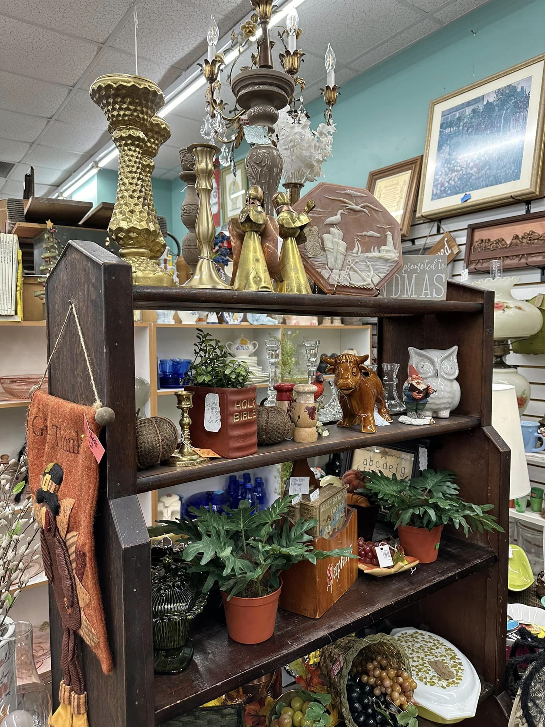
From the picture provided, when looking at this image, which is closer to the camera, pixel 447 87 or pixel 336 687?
pixel 336 687

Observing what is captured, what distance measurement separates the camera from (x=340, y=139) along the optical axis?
3.52 m

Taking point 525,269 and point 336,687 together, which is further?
point 525,269

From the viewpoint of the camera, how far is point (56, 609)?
1.05m

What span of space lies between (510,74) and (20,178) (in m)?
5.01

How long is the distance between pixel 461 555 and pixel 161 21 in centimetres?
311

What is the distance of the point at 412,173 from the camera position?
2.96m

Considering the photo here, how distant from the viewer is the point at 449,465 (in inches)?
62.3

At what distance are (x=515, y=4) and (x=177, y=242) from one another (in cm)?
230

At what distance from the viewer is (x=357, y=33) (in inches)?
115

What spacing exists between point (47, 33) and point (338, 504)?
3204mm

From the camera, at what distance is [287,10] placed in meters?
2.63

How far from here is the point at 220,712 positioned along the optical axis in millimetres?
1186

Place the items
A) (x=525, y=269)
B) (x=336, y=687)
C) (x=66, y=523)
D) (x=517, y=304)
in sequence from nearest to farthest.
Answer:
1. (x=66, y=523)
2. (x=336, y=687)
3. (x=517, y=304)
4. (x=525, y=269)

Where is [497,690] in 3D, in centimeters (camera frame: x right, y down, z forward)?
(66, 96, 142)

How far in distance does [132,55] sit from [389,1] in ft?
5.29

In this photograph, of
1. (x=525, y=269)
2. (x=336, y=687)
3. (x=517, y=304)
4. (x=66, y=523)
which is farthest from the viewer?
(x=525, y=269)

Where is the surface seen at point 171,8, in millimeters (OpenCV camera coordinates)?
(-561, -1967, 2672)

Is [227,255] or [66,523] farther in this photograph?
[227,255]

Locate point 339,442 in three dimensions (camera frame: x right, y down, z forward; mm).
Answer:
(158, 186, 1139)

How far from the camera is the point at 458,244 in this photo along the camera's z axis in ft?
8.97

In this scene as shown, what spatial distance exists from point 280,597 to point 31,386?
145 centimetres

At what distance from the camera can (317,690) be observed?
135 centimetres
